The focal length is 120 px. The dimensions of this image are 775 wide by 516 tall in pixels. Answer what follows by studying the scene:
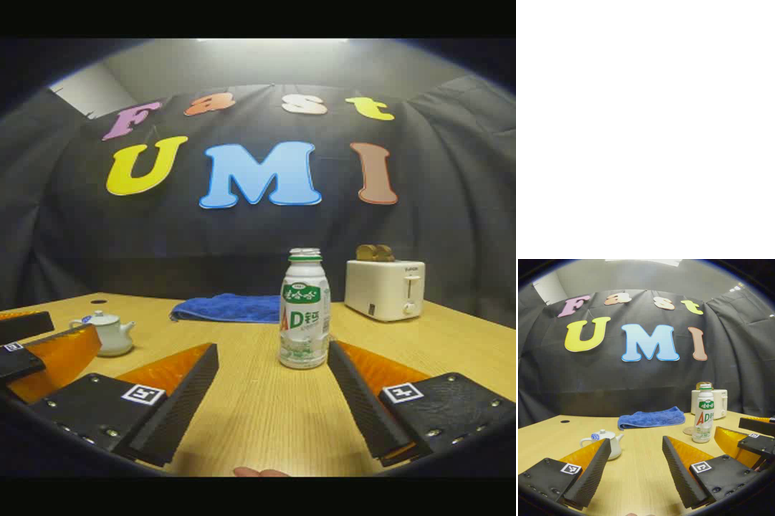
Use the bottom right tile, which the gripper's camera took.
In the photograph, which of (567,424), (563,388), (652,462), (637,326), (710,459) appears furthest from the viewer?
(637,326)

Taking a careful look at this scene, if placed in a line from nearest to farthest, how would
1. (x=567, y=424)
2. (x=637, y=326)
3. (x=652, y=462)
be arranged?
(x=652, y=462), (x=567, y=424), (x=637, y=326)

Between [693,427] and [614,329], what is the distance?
32.20 inches

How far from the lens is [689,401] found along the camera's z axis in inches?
29.93

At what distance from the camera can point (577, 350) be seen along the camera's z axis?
632 millimetres

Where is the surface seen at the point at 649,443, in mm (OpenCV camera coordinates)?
(16, 218, 356)

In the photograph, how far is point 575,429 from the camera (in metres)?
0.452

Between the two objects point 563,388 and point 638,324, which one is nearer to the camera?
point 563,388

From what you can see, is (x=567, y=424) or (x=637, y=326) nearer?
(x=567, y=424)

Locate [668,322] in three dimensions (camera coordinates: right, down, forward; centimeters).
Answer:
(18.7, -57.6, 75.3)

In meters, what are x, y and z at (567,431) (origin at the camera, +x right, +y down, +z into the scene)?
(-0.361, 0.234, 0.406)

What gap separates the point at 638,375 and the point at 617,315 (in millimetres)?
567

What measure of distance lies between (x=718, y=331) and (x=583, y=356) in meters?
1.169

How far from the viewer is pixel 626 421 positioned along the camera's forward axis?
0.518 metres

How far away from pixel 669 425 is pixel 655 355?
1.601 ft

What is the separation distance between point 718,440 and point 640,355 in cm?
67.9

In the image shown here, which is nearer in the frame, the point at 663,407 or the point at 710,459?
the point at 710,459

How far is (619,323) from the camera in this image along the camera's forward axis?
0.696 m

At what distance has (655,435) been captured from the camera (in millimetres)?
424

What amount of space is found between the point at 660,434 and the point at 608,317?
0.917 m

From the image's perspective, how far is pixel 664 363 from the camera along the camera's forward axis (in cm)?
72.9

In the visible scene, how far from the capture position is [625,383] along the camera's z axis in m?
0.695

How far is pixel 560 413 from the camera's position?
65.2 centimetres
